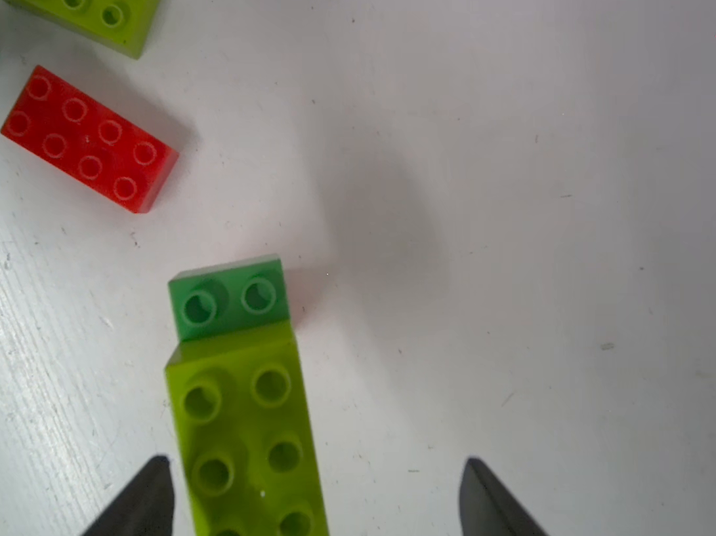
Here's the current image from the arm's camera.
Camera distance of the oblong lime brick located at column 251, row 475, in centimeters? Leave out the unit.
10.6
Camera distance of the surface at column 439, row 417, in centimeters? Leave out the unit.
24.7
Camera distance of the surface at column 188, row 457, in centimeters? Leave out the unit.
10.2
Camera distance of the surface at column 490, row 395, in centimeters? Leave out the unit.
25.3
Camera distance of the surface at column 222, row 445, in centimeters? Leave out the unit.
10.4
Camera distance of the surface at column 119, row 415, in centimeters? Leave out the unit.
20.8
